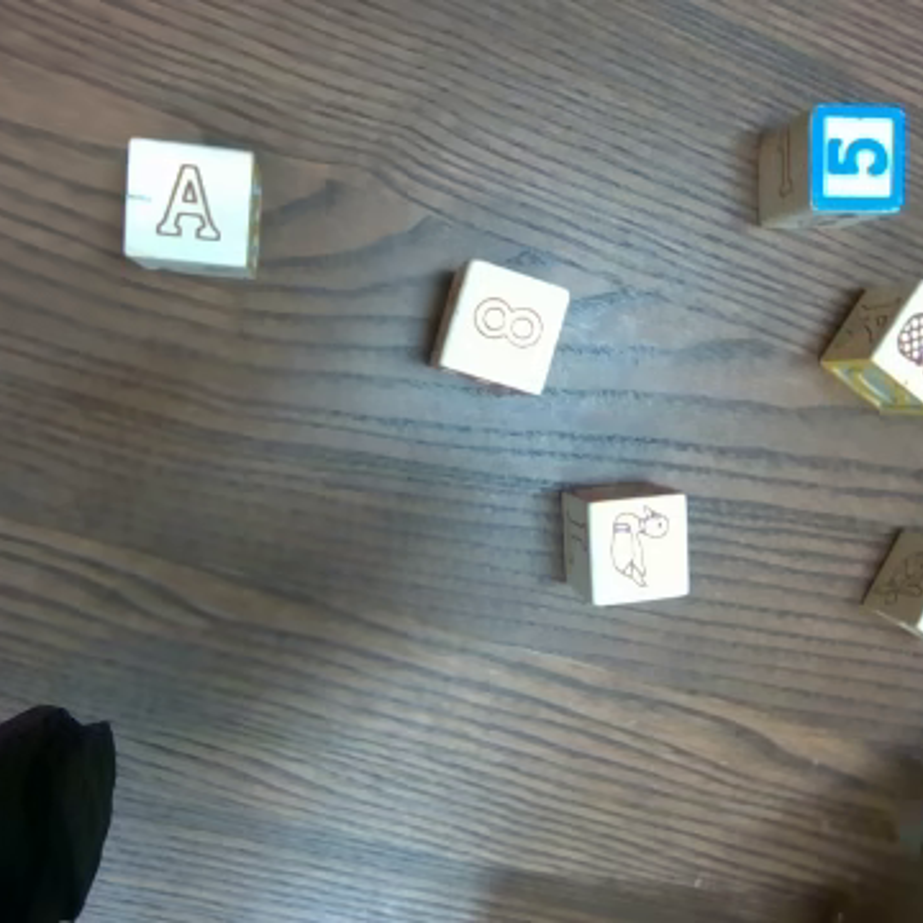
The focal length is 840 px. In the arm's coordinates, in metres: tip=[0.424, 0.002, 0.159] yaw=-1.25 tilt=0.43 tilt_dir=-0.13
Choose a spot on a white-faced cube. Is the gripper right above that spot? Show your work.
White-faced cube: at (191, 183)
Going straight down, the gripper lands at: (385, 534)
Gap right in the picture ≈ -0.051 m
Gap up in the picture ≈ 0.095 m
Picture right, in the arm's axes = (cos(yaw), sin(yaw)) = (cos(-1.25), sin(-1.25)) = (0.315, -0.949)
Picture up, in the arm's axes = (-sin(yaw), cos(yaw)) = (0.949, 0.315)
Move = gap right × picture right + gap up × picture up = -0.051 × (0.315, -0.949) + 0.095 × (0.949, 0.315) = (0.074, 0.078) m
New position = tip + move = (0.424, 0.002) + (0.074, 0.078) = (0.498, 0.080) m
Distance to move = √(0.074² + 0.078²) = 0.108 m
Lined up (within 0.02 m)? 0.108 ≥ 0.02, so no
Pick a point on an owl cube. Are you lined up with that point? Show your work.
Owl cube: at (908, 344)
Going straight down, the gripper lands at: (385, 534)
Gap right in the picture ≈ 0.155 m
Gap up in the picture ≈ 0.060 m
Picture right, in the arm's axes = (cos(yaw), sin(yaw)) = (cos(-1.25), sin(-1.25)) = (0.315, -0.949)
Picture up, in the arm's axes = (-sin(yaw), cos(yaw)) = (0.949, 0.315)
Move = gap right × picture right + gap up × picture up = 0.155 × (0.315, -0.949) + 0.060 × (0.949, 0.315) = (0.106, -0.128) m
New position = tip + move = (0.424, 0.002) + (0.106, -0.128) = (0.530, -0.126) m
Distance to move = √(0.106² + (-0.128)²) = 0.166 m
Lined up (within 0.02 m)? 0.166 ≥ 0.02, so no
